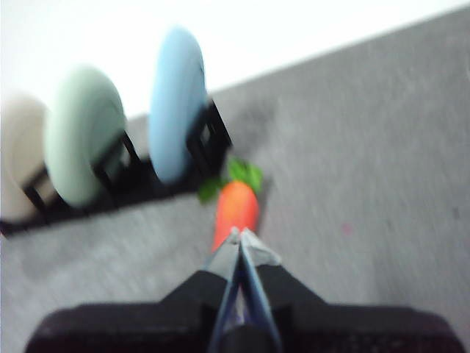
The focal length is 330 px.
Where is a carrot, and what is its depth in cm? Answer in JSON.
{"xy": [237, 206], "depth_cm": 34.1}
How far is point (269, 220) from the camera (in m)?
0.355
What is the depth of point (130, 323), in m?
0.054
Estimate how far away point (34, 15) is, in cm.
74.0
